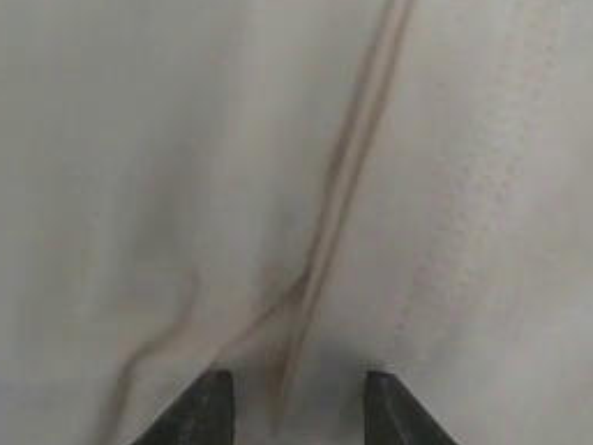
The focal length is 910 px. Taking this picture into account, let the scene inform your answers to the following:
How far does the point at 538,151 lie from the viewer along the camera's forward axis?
14.6 cm

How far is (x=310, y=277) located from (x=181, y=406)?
1.43 inches

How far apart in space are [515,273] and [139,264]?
0.062 meters

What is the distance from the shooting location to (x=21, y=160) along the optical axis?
0.486ft

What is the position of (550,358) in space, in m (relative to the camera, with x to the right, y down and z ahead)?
(0.043, 0.023, 0.153)

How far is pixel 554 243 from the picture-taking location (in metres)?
0.149

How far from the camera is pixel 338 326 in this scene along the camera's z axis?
0.151 m

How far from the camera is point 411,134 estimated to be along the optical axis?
0.478 ft

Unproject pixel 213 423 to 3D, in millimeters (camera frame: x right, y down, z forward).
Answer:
(-11, 27, 121)

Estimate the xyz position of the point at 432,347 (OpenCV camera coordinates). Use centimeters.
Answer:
(2.3, 2.1, 15.2)

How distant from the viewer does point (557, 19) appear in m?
0.142

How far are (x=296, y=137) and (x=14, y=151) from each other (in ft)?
0.150

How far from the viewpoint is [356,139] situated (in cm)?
14.6

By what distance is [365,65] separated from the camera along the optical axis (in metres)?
0.144

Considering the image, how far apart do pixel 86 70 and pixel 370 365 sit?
67mm

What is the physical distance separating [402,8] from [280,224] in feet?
0.129

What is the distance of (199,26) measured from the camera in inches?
5.65

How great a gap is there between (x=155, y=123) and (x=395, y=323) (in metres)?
0.051
